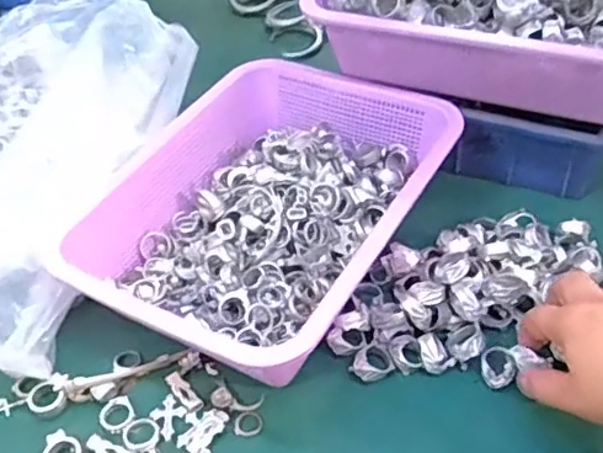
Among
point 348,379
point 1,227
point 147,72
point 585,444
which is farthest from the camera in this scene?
point 147,72

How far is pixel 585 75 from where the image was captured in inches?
19.90

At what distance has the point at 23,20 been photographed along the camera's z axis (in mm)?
639

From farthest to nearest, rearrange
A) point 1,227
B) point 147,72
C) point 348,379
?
point 147,72
point 1,227
point 348,379

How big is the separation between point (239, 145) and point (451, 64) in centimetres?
20.6

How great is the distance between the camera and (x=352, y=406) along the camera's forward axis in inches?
18.44

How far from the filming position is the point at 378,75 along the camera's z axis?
59.7cm

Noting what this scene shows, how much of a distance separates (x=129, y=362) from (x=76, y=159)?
0.593 ft

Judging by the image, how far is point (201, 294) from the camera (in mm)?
537

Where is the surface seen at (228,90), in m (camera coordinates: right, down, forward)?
(-0.066, -0.121, 0.620)

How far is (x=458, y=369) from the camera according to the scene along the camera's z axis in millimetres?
477

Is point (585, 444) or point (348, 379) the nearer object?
point (585, 444)

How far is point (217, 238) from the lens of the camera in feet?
1.838

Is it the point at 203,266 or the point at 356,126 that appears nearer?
the point at 203,266

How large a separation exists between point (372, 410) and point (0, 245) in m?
0.302

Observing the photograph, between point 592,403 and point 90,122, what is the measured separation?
0.446 meters

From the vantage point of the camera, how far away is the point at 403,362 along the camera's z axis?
18.93 inches

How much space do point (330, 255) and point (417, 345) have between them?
102 millimetres

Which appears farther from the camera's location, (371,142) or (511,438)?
(371,142)

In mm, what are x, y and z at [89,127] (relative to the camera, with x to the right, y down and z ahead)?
(-182, -85, 592)

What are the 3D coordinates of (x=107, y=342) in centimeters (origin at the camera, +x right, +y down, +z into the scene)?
(-14.9, 9.0, 52.4)

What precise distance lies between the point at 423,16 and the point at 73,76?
12.03 inches

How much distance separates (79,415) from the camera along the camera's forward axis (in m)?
0.474
